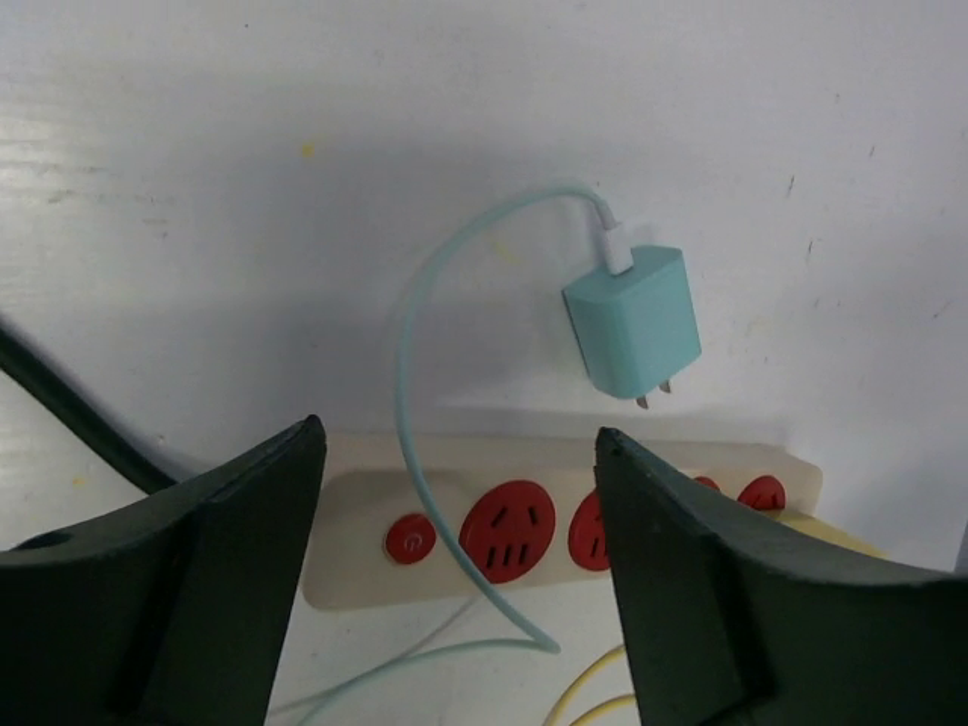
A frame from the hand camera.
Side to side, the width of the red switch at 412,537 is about 15 mm.
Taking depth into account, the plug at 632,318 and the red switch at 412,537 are 103 mm apart.
